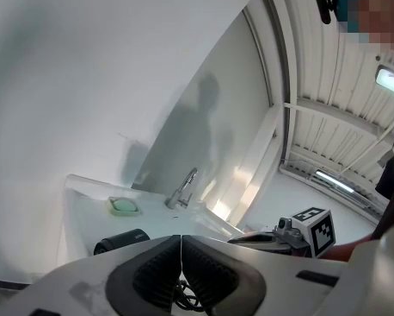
Q: How far is the hair dryer at (119, 242) away from pixel (73, 151)?
A: Straight line: 31.5 cm.
Q: Estimate how far pixel (286, 100) lies from pixel (159, 219) in the physical scene.
A: Around 260.5 cm, point to point.
Q: Relative to pixel (73, 151), how far back does pixel (264, 204) sit?
A: Estimated 369.5 cm.
Q: is pixel (147, 176) closer than 150 cm to the camera
A: Yes
Q: Is the hair dryer at (119, 242) or is pixel (159, 219) the farther one from the camera?
A: Pixel (159, 219) sits farther back.
